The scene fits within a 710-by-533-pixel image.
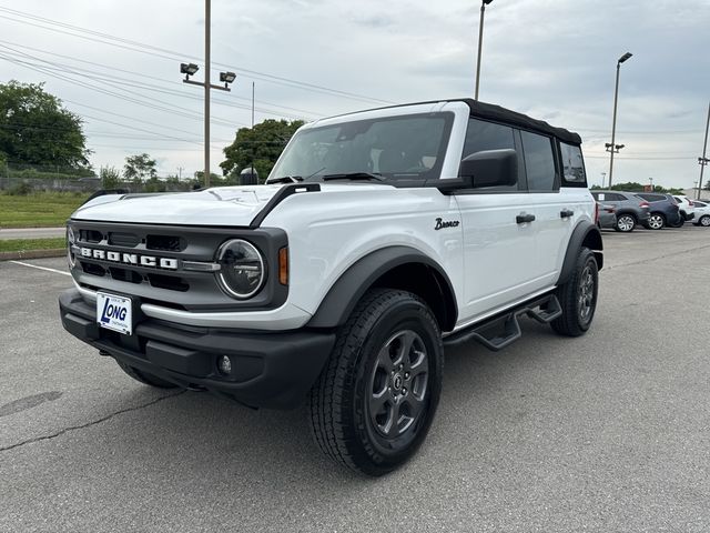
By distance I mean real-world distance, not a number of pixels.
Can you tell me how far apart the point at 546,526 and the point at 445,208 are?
160 cm

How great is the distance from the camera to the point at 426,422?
274 centimetres

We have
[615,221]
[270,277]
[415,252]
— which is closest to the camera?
[270,277]

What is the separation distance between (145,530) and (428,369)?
1.48 m

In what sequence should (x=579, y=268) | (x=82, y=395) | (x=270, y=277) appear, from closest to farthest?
(x=270, y=277) → (x=82, y=395) → (x=579, y=268)

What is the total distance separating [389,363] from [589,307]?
338 centimetres

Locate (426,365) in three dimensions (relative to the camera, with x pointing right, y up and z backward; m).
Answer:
(0.37, -0.52, -2.73)

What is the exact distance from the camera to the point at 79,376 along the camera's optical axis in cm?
379

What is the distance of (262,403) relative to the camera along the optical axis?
2.11 m

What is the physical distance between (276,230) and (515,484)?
63.6 inches

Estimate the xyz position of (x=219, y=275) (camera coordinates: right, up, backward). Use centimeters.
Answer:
(-54, -4, -210)

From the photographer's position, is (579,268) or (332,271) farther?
(579,268)

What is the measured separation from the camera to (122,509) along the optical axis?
2.25 metres

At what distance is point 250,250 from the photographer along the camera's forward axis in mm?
2029

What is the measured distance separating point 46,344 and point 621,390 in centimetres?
462

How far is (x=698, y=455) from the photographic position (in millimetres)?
2717

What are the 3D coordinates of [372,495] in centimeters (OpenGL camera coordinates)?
(8, -103, -236)

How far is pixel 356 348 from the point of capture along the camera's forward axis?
2244 millimetres

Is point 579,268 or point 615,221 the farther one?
point 615,221

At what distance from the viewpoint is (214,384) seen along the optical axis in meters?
2.08

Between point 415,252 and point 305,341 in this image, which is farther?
point 415,252

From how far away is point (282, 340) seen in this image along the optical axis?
2.06 meters

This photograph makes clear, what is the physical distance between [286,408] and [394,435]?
0.67 meters
